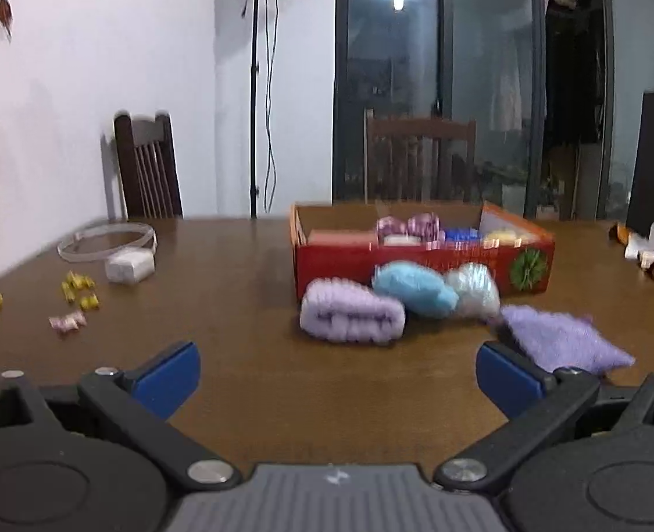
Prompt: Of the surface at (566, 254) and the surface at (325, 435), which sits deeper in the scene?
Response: The surface at (566, 254).

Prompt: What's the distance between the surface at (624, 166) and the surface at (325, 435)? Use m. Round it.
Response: 2.84 metres.

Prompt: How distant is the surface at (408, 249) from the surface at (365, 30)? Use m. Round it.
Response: 1.98 metres.

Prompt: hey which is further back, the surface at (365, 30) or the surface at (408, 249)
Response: The surface at (365, 30).

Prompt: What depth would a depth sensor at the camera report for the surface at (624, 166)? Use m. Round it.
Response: 2.26 metres.

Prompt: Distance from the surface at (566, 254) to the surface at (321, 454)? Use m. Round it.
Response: 0.59 metres.

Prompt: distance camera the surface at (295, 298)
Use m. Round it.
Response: 0.50 metres.

